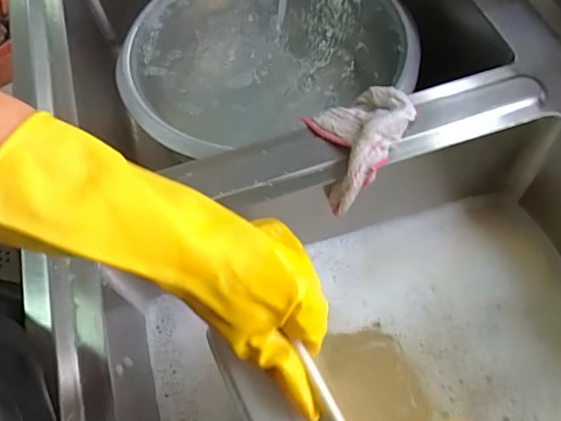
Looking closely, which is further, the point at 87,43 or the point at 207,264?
the point at 87,43

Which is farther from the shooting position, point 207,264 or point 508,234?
point 508,234

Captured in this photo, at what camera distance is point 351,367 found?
55.8 centimetres

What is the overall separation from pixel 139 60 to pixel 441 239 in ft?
1.58

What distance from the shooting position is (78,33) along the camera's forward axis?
33.05 inches

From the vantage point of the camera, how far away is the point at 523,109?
1.676ft

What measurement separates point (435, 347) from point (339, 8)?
0.50 m

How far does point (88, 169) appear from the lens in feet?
0.91

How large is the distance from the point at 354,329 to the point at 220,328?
0.31 metres

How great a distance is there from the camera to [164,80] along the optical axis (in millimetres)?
683

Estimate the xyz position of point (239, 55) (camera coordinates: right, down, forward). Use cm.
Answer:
(-5.9, -22.2, 69.3)

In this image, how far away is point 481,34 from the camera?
2.226 ft

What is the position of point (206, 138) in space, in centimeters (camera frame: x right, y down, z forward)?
(-9.4, -9.2, 61.5)

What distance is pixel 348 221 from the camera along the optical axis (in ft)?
2.04

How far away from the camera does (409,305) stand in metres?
0.58

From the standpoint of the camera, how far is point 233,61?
0.69 metres

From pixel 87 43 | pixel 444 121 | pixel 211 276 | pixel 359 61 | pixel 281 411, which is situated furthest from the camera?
pixel 87 43

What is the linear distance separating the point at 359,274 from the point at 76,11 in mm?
651

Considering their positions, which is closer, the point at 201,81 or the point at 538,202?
the point at 538,202

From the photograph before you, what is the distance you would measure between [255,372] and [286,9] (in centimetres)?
56.7

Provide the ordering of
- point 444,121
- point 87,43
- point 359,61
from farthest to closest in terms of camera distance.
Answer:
point 87,43 > point 359,61 > point 444,121

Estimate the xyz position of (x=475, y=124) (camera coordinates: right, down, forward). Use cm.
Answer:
(20.4, -8.9, 50.6)

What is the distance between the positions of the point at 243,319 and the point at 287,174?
227mm
